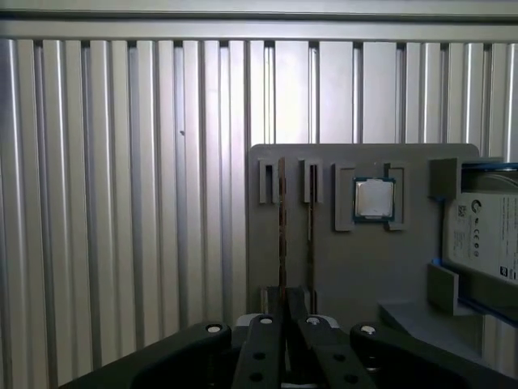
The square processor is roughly 3.4 centimeters across.
